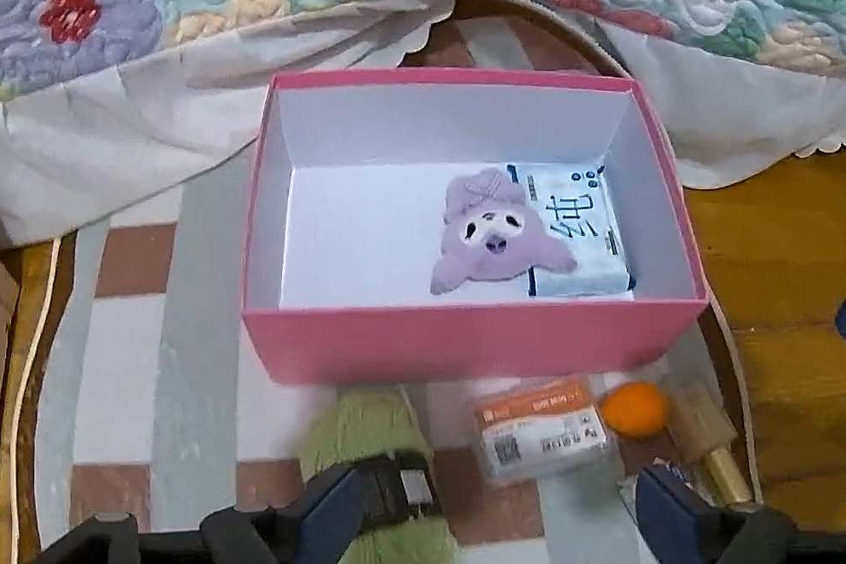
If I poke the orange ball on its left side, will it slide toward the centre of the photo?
no
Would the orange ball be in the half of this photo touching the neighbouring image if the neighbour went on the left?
no
